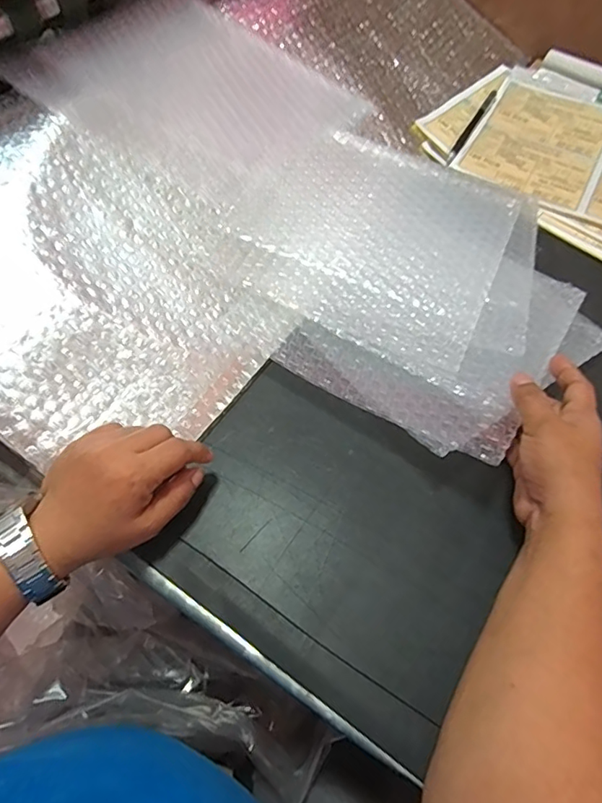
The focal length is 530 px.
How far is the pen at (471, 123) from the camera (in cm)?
64.2
